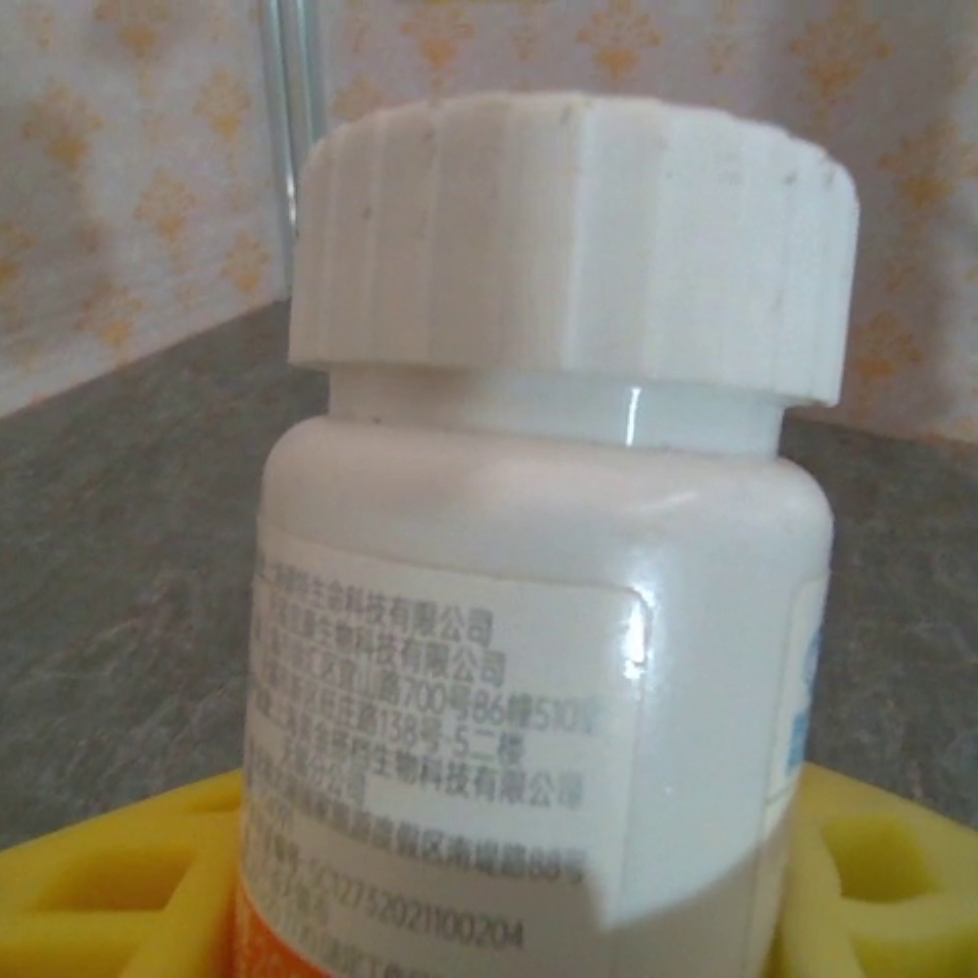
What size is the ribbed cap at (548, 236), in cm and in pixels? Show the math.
Real span ≈ 4.3 cm
Edge pixels: (300, 216), (855, 262)
Span in the image = sqrt((855 - 300)^2 + (262 - 216)^2) = 557 px
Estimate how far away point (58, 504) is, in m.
0.427
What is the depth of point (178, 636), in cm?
34.3
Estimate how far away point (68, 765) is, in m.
0.285
